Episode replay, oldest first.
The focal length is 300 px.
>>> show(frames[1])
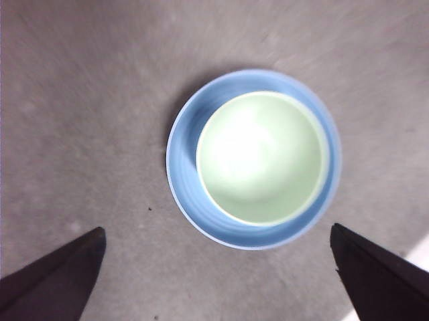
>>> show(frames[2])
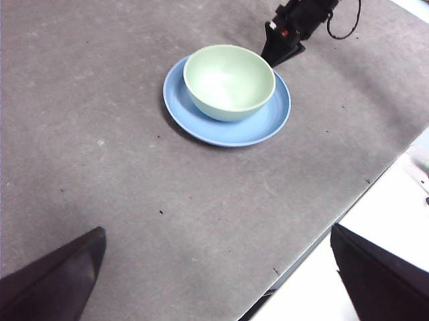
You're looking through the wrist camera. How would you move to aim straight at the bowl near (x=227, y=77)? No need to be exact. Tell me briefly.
Shift 1 cm to the right and 2 cm up.
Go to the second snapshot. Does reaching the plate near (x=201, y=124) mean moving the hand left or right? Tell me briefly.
left
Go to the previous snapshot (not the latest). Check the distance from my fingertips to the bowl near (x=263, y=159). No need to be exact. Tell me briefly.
That's about 25 cm.
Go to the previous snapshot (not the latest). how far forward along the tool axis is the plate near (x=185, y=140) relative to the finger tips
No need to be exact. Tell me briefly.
The plate near (x=185, y=140) is 22 cm ahead.
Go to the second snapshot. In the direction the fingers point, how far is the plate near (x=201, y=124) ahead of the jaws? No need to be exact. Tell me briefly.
Around 36 cm to go.
